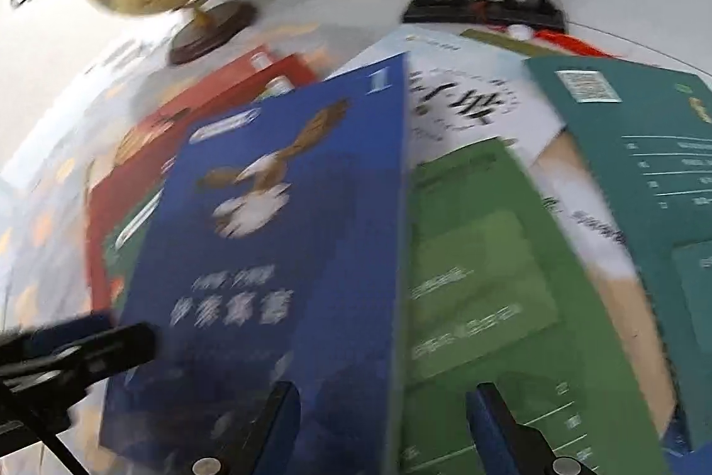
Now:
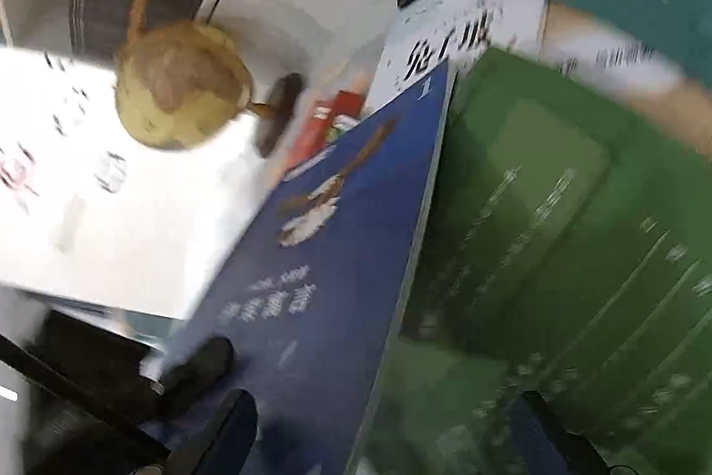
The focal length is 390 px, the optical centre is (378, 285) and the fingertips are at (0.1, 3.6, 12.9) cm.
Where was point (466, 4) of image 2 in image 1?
[482, 71]
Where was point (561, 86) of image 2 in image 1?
[542, 218]
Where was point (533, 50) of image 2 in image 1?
[526, 162]
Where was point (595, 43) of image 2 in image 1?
[582, 200]
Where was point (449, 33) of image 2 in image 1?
[448, 83]
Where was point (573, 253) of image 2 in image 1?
[483, 377]
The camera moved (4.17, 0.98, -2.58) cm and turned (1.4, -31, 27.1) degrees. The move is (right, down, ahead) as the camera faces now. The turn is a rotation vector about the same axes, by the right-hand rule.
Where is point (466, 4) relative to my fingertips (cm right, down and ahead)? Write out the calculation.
In image 1: (482, 71)
Lens distortion: too large to triangulate
Depth ≈ 19.8 cm
Right of the camera ≈ 5.7 cm
Down from the camera ≈ -18.2 cm
Offset = (right, down, depth) − fingertips = (5.7, -18.2, 19.8) − (0.1, 3.6, 12.9) = (5.6, -21.8, 6.9) cm
Is that point where the fingertips would close? no
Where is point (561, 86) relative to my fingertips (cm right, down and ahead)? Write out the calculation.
In image 1: (542, 218)
Lens distortion: too large to triangulate
Depth ≈ 11.9 cm
Right of the camera ≈ 6.8 cm
Down from the camera ≈ -7.4 cm
Offset = (right, down, depth) − fingertips = (6.8, -7.4, 11.9) − (0.1, 3.6, 12.9) = (6.7, -11.0, -1.0) cm
Is that point where the fingertips would close? no
